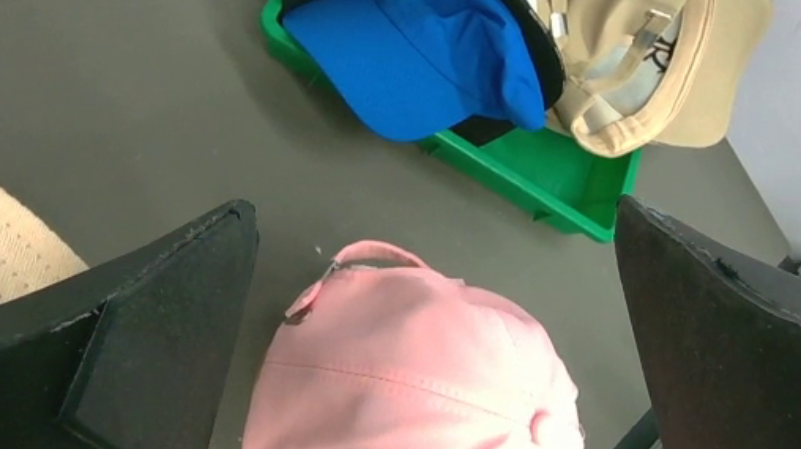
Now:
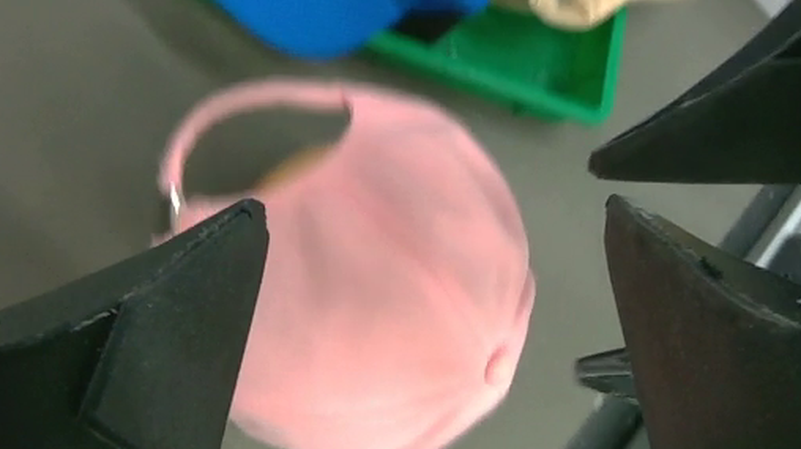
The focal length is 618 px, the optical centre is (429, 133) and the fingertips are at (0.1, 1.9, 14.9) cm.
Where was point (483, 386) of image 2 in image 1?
[529, 442]
